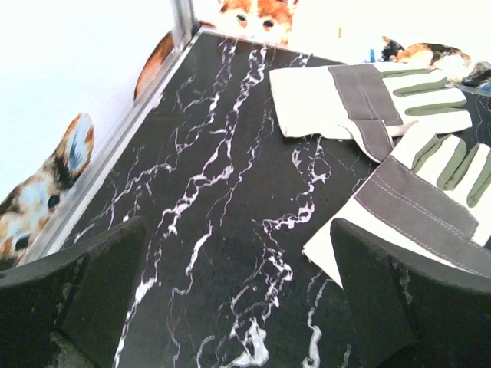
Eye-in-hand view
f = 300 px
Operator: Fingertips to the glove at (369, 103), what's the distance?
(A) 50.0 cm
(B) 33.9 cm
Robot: B
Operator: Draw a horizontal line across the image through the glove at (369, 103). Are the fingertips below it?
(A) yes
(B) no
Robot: A
